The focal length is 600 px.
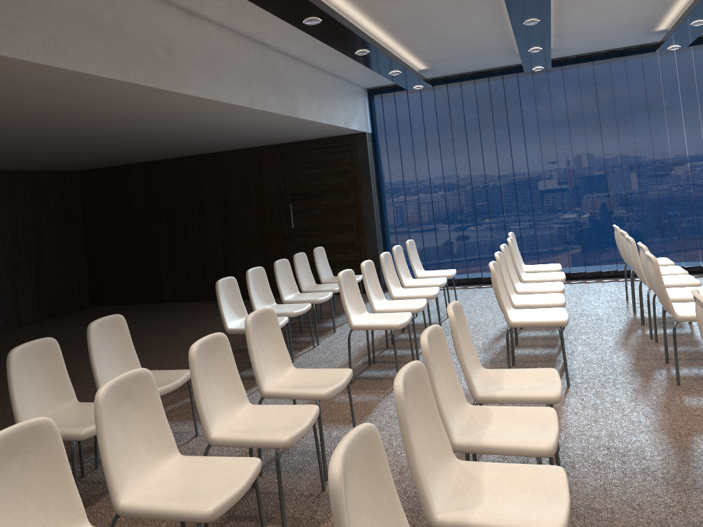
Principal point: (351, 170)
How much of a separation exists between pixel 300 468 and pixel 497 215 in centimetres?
593

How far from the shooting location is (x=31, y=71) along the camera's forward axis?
349cm

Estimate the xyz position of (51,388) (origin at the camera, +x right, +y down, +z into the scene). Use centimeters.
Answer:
(-178, 129, 357)

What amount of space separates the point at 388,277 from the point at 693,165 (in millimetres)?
4624

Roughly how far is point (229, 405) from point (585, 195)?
661 cm

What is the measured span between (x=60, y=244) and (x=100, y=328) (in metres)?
7.05

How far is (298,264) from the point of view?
24.0 ft

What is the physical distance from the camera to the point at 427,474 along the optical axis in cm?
217

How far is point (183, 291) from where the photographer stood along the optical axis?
33.5 ft

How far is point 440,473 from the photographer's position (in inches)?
88.9

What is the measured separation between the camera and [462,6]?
18.0 feet

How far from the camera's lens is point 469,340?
11.4 feet

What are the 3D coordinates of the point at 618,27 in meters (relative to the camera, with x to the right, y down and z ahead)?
(3.10, -1.66, 6.97)

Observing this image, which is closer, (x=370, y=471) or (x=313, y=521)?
(x=370, y=471)

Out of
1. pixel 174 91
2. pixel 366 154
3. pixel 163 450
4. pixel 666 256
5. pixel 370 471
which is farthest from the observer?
pixel 366 154

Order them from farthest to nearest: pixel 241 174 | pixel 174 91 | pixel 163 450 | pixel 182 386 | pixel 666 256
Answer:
pixel 241 174 → pixel 666 256 → pixel 182 386 → pixel 174 91 → pixel 163 450

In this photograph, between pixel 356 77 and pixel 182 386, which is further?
pixel 356 77

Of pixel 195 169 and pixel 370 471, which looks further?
pixel 195 169

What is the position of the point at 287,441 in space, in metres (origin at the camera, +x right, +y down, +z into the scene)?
(-0.30, 1.25, 2.78)

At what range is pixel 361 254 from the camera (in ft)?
30.3

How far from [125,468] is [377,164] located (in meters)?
7.16

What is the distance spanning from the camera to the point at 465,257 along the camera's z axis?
352 inches

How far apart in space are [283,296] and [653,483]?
4.22 m
